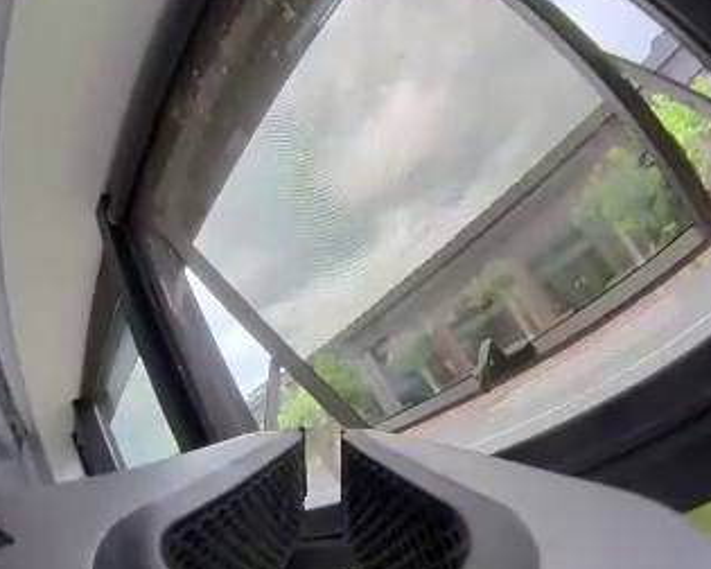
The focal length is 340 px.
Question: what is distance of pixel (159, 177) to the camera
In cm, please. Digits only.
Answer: 63.2

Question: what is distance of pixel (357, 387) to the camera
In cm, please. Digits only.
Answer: 73.6

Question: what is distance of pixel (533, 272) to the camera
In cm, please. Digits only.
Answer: 50.9

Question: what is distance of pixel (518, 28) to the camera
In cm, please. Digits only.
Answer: 38.0

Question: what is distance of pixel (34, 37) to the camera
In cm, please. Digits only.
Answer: 32.9

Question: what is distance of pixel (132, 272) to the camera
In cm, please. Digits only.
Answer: 66.1

